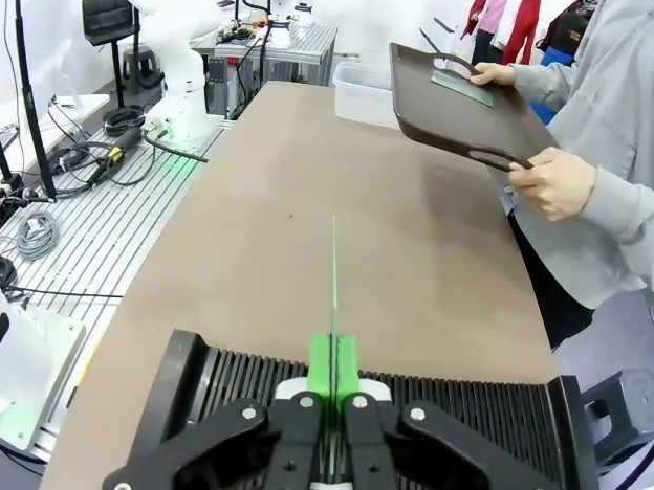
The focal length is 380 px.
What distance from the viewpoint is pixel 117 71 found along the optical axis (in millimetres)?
2534

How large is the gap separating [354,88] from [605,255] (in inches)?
24.86

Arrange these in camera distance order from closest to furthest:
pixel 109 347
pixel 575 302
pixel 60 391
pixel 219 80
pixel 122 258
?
pixel 109 347, pixel 60 391, pixel 575 302, pixel 122 258, pixel 219 80

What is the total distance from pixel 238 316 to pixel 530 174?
1.287 ft

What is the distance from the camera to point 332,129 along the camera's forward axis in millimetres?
849

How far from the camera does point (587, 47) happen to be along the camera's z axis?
0.480m

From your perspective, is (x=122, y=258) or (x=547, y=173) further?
(x=122, y=258)

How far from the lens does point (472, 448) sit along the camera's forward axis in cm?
8.0

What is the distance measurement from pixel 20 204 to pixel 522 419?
1077mm

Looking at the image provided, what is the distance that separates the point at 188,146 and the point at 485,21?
7.786ft

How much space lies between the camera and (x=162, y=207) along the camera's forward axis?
0.781 meters

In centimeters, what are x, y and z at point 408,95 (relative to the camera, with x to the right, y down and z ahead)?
(12.0, -22.2, 51.6)

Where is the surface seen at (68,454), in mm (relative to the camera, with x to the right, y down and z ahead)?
(-269, 215, 276)

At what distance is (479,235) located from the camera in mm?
624

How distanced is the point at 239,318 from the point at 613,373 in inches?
76.33

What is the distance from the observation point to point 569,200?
1.248 feet

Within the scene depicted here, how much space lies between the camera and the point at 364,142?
812mm

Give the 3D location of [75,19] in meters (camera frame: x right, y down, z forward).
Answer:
(-2.038, -1.867, 2.147)

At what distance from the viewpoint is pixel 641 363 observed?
147.4cm

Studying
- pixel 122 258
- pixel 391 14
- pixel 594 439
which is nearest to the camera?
pixel 122 258

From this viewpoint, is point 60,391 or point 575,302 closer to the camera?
point 60,391

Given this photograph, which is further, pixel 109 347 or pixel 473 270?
pixel 473 270

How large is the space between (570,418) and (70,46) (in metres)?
1.638
